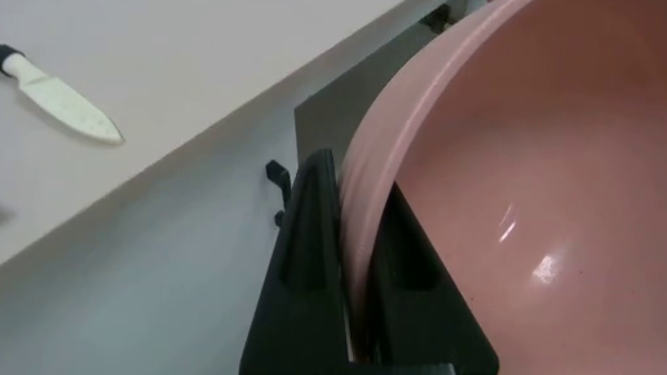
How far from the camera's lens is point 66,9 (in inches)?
17.27

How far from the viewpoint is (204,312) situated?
1.479 ft

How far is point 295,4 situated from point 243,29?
0.065 metres

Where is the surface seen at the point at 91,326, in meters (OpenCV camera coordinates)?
(-0.194, 0.111, 0.324)

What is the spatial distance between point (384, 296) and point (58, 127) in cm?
32.0

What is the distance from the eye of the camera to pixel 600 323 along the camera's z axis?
0.158 meters

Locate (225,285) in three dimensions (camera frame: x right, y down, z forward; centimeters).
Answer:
(-12.0, 10.7, 45.6)

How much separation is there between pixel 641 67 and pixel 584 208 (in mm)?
53

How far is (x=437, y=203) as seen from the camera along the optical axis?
0.150 m

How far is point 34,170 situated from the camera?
0.897ft

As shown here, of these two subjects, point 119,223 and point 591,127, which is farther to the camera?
point 119,223

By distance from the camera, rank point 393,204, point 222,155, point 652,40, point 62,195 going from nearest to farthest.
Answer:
point 393,204 < point 652,40 < point 62,195 < point 222,155

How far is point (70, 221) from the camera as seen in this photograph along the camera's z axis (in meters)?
0.248

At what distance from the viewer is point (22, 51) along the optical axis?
0.381 metres

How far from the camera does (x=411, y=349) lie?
0.218ft

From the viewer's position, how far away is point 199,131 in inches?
11.66

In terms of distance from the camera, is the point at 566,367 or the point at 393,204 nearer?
the point at 393,204

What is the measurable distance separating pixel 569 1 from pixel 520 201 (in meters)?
0.072

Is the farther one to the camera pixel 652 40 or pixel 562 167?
pixel 562 167

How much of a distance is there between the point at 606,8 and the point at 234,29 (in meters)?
0.339

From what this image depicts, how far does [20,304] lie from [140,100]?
16.6 cm

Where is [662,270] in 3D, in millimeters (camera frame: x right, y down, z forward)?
(118, 30, 156)

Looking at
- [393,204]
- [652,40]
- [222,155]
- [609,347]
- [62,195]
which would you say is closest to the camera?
[393,204]
